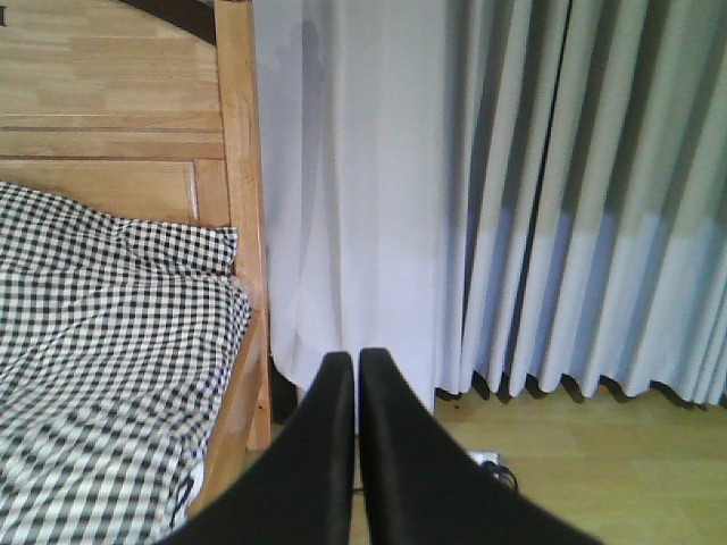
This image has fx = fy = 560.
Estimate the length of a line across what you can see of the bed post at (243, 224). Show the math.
Physical size ≈ 6.0 cm
Edges: (232, 225), (262, 223)
Size in the image = √((262 - 232)² + (225 - 223)²) = 30 px
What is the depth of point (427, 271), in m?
1.300
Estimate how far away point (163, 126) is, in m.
1.100
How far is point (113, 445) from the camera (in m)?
0.638
